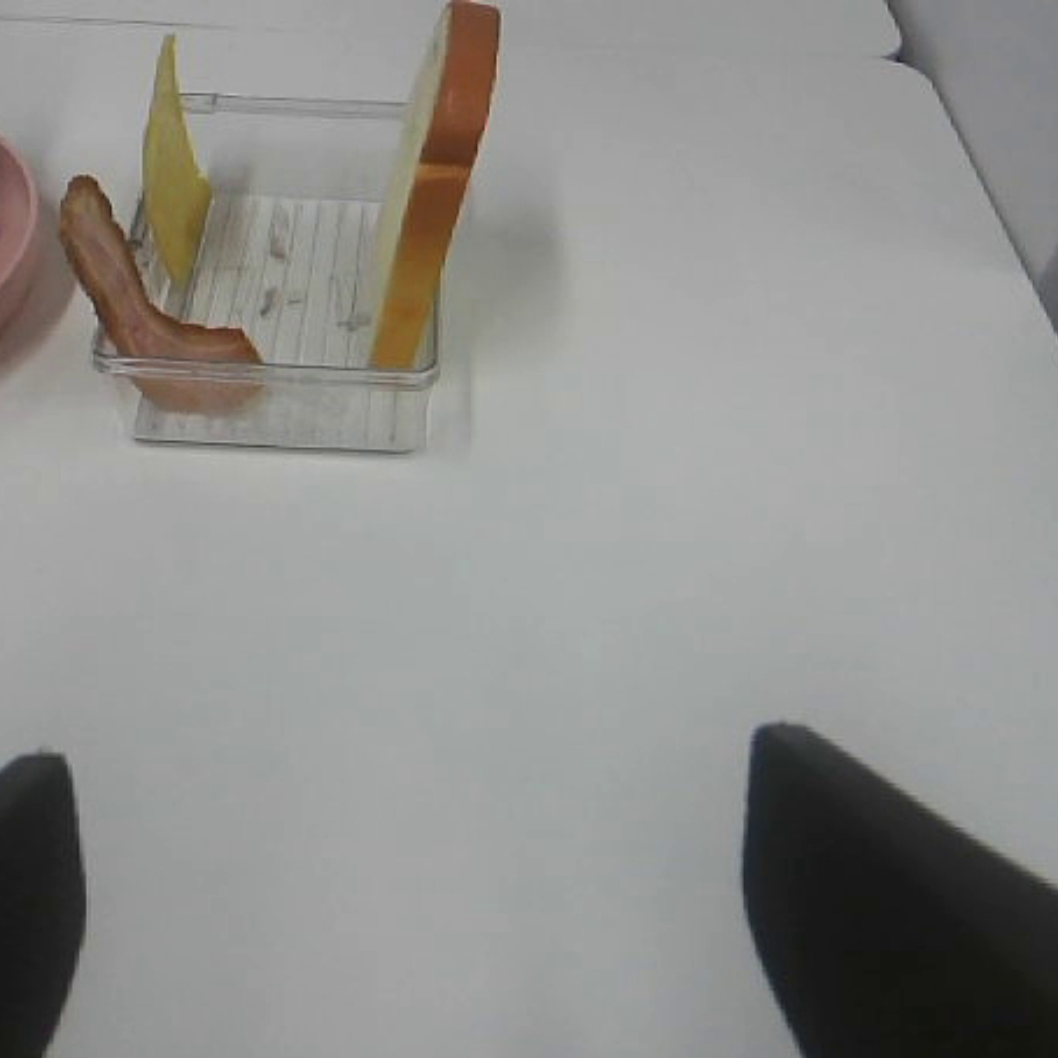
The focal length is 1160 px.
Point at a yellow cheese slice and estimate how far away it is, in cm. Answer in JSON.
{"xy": [175, 192], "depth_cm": 53.2}
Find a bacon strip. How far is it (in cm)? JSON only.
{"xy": [140, 327], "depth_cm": 45.1}
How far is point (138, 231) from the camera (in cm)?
49.9
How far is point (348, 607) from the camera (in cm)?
42.6
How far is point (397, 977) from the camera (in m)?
0.34
